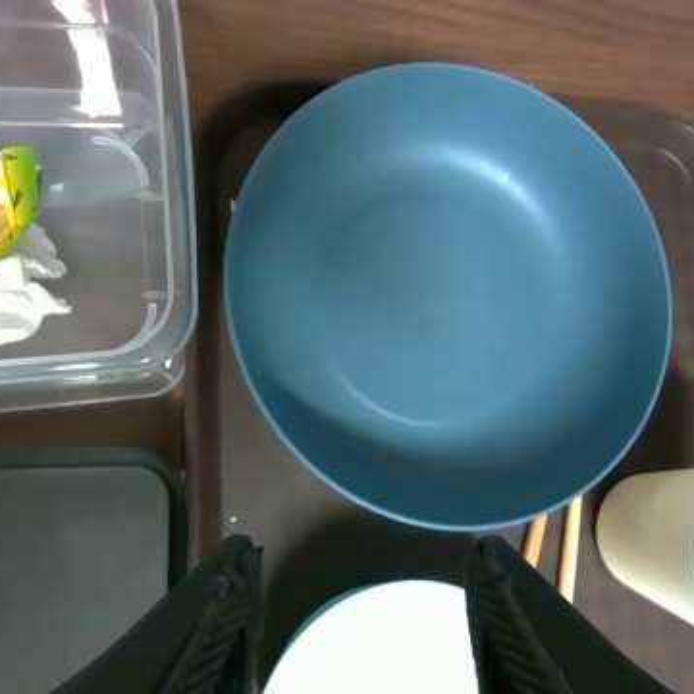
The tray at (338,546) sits 198 mm from the gripper's fingertips.
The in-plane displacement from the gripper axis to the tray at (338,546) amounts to 10 mm left and 134 mm down.
